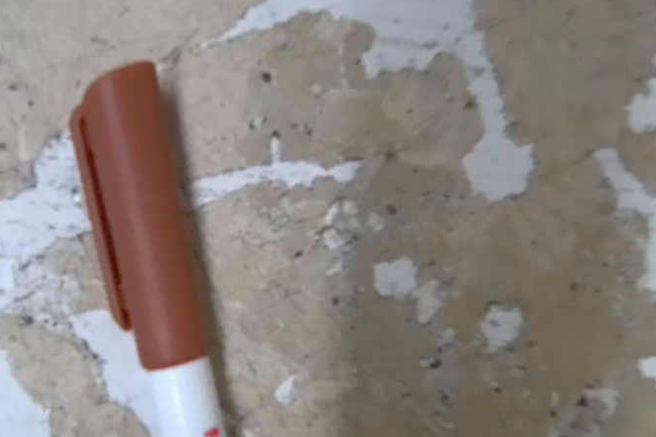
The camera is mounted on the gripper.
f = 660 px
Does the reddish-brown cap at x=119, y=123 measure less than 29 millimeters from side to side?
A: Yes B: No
A
